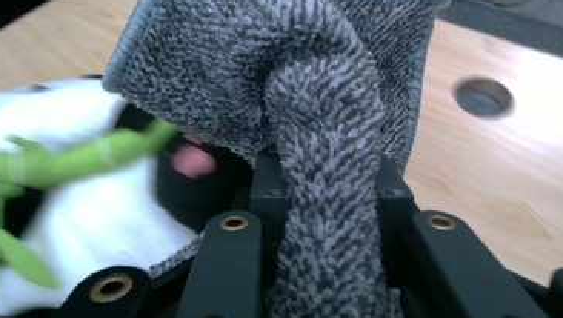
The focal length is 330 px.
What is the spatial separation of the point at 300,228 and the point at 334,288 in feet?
0.046

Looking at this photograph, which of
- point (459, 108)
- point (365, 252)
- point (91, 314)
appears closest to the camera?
point (91, 314)

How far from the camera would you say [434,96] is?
30.2 centimetres

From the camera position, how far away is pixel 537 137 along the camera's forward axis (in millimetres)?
266

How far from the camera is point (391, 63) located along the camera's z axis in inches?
4.08

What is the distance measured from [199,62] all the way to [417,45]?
2.62 inches

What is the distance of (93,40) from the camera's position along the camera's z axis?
415 millimetres

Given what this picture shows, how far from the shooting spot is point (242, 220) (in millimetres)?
74

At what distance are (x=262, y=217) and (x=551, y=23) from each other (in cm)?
167.9

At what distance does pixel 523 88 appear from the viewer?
29.5cm

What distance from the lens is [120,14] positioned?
17.25 inches

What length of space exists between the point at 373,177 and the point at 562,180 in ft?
0.832

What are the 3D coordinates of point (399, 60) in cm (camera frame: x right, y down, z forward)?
(3.7, -3.1, 10.4)

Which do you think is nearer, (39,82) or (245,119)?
(245,119)

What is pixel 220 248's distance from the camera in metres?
0.064

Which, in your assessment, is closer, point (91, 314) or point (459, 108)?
point (91, 314)

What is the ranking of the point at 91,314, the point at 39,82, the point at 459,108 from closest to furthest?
the point at 91,314 < the point at 459,108 < the point at 39,82

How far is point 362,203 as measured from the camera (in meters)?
0.073

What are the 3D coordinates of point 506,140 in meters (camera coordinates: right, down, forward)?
(0.185, -0.015, 0.268)

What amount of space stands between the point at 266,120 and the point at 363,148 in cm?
2.8

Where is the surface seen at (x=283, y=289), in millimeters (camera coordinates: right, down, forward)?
(1, 28, 71)

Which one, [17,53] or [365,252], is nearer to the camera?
[365,252]
